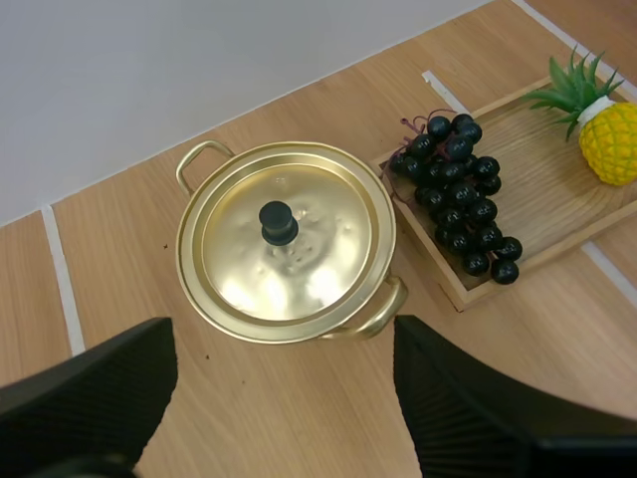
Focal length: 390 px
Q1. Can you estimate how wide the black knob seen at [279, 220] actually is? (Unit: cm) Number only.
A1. 2.4

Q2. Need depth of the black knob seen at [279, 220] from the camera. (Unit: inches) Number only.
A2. 10.6

